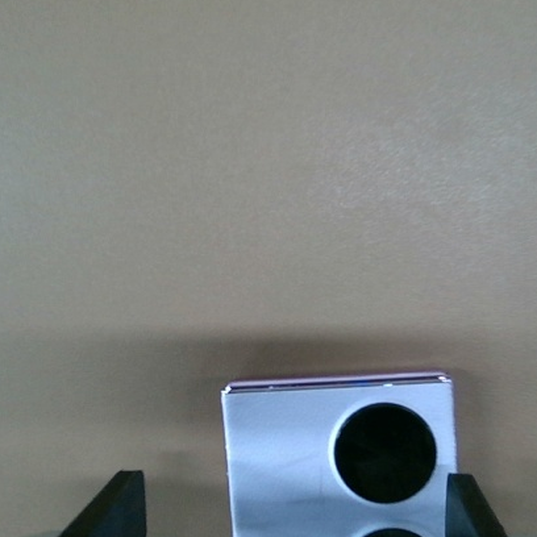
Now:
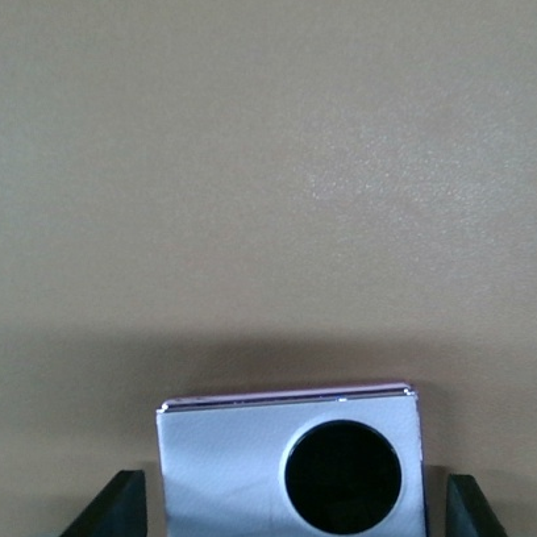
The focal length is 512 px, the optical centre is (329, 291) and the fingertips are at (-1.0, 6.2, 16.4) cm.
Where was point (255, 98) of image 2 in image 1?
[283, 121]
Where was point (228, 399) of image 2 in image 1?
[284, 383]
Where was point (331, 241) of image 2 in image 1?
[359, 245]
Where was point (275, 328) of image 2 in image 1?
[316, 324]
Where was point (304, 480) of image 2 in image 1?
[350, 454]
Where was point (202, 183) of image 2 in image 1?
[240, 200]
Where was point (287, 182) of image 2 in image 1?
[317, 194]
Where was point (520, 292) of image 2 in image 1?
[533, 281]
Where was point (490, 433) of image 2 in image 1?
[512, 409]
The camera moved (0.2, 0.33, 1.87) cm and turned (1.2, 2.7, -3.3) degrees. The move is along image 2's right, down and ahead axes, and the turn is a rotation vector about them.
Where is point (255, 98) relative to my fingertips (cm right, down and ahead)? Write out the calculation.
In image 1: (283, 121)
Lens distortion: small
Corrected for the turn = (283, 121) rotated by (-1.2, -2.7, 3.3) degrees = (269, 129)
Shift in y = 129 - 98 = 31 px
Pixels from centre = 129 - 291 = -162 px
Depth = (focal length * move down - pixels from centre * move ahead) / shift = (512 * 0.33 - (-162) * 1.87) / 31 = (168.96 - (-302.94)) / 31 = 471.9 / 31 = 15.2 cm
Right of the camera = (x - centre x) * depth / focal length = (255 - 329) * 15.2 / 512 = -2.2 cm
Down from the camera = (y - centre y) * depth / focal length = (98 - 291) * 15.2 / 512 = -5.7 cm
From the fingertips = (right, down, depth) - fingertips = (-2.2, -5.7, 15.2) - (-1.0, 6.2, 16.4) = (-1.2, -11.9, -1.2) cm
Between the fingers? no
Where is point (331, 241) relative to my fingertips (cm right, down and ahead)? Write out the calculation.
In image 1: (359, 245)
Lens distortion: small
Corrected for the turn = (359, 245) rotated by (-1.2, -2.7, 3.3) degrees = (337, 257)
Shift in y = 257 - 241 = 16 px
Pixels from centre = 257 - 291 = -34 px
Depth = (focal length * move down - pixels from centre * move ahead) / shift = (512 * 0.33 - (-34) * 1.87) / 16 = (168.96 - (-63.58)) / 16 = 232.54 / 16 = 14.5 cm
Right of the camera = (x - centre x) * depth / focal length = (331 - 329) * 14.5 / 512 = 0.1 cm
Down from the camera = (y - centre y) * depth / focal length = (241 - 291) * 14.5 / 512 = -1.4 cm
From the fingertips = (right, down, depth) - fingertips = (0.1, -1.4, 14.5) - (-1.0, 6.2, 16.4) = (1.1, -7.6, -1.9) cm
Between the fingers? no
